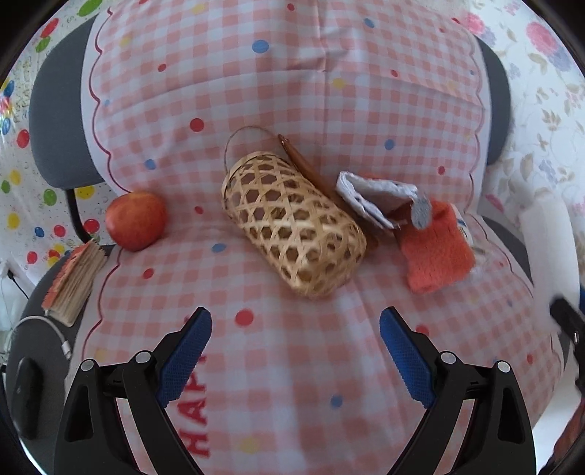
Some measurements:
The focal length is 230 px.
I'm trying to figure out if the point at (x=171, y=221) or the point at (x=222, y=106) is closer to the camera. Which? the point at (x=222, y=106)
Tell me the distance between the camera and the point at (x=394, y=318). about 9.6 centimetres
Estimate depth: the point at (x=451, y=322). about 16.7 centimetres
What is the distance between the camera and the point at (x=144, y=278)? about 19.7 centimetres
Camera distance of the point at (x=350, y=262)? about 16.3 centimetres
